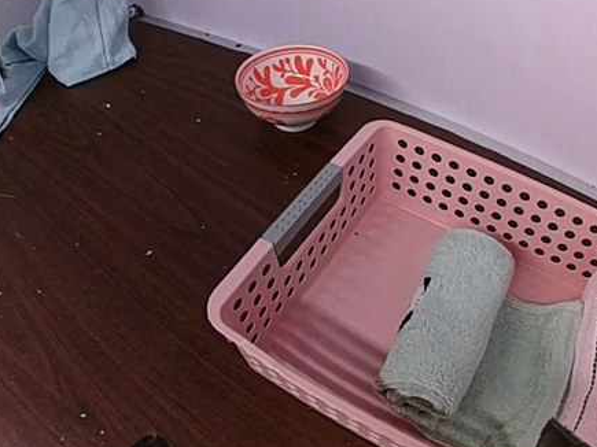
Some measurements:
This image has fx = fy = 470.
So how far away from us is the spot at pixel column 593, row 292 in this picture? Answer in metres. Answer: 0.271
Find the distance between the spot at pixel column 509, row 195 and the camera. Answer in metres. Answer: 0.320
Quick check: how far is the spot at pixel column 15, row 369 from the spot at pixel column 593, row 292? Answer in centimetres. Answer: 45.0
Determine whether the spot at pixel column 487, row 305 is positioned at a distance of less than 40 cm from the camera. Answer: Yes.
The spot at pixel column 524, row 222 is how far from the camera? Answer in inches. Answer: 12.8
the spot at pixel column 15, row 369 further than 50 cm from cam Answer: No.
